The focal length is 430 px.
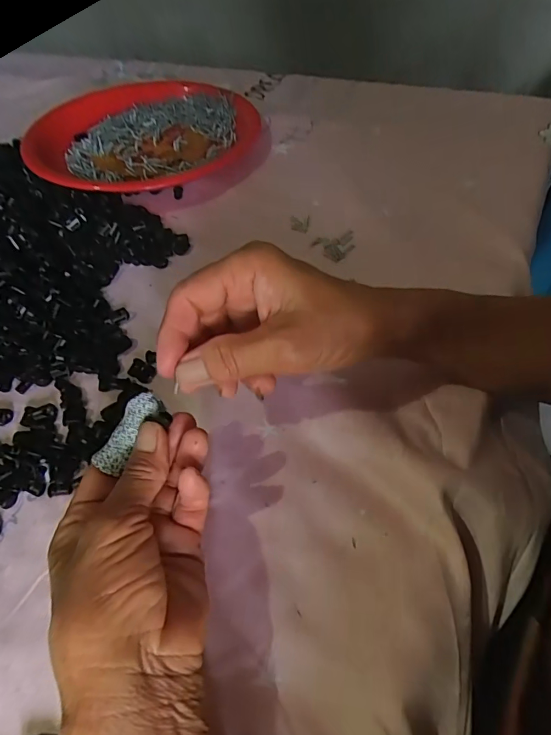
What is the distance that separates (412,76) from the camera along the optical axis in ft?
2.792

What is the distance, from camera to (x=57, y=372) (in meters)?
0.333

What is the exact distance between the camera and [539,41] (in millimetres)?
702

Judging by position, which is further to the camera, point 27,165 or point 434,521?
point 27,165

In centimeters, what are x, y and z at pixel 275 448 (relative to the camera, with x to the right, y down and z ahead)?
(0.0, 5.3, 28.1)

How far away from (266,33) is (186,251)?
2.131 ft

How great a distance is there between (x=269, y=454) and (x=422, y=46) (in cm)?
82.3

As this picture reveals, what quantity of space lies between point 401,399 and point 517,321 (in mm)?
84

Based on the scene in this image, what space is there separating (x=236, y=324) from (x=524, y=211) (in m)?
0.338

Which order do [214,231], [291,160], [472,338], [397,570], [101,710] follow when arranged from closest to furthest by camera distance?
[101,710] → [397,570] → [472,338] → [214,231] → [291,160]

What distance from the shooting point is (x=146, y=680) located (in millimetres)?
163

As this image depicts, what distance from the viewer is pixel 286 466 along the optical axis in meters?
0.272

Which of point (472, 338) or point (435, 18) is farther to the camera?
point (435, 18)

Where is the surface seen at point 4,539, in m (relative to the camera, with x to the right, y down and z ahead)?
(-0.166, 0.106, 0.265)

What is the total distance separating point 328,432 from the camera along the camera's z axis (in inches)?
10.95

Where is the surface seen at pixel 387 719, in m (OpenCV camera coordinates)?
(0.051, 0.161, 0.193)

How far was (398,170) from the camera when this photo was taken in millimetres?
455

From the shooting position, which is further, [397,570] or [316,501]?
[316,501]

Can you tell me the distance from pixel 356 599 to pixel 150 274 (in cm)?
31.1

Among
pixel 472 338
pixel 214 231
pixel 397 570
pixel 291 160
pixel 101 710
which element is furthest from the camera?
pixel 291 160

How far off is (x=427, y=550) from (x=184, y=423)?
15.0 centimetres

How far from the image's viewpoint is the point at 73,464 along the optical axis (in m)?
0.286

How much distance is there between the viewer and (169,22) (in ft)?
2.669
